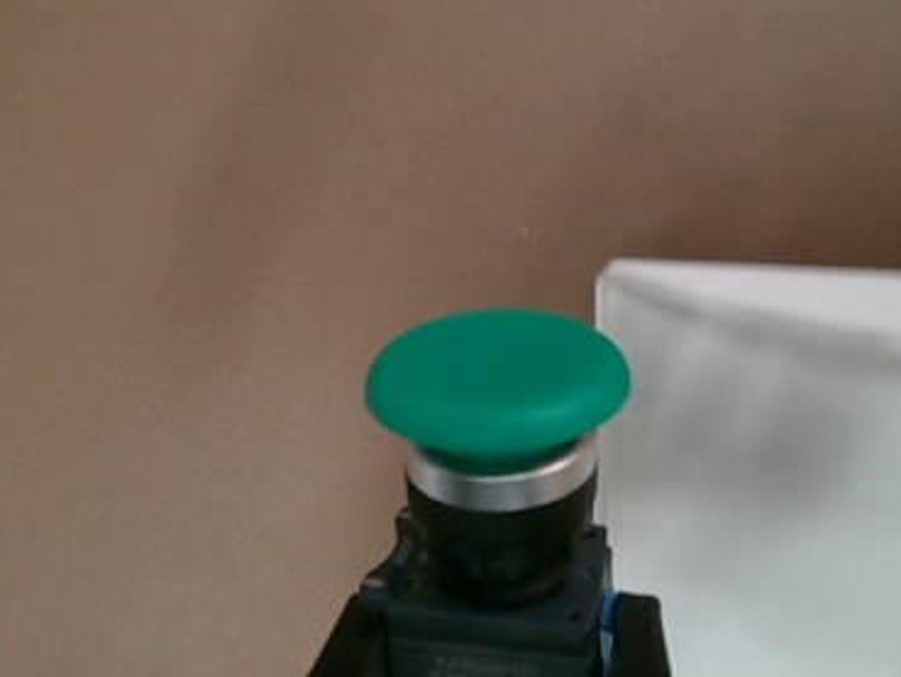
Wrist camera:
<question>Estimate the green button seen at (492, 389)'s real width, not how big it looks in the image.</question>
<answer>Approx. 3.7 cm.</answer>
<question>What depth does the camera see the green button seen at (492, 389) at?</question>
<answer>Approx. 13.5 cm.</answer>
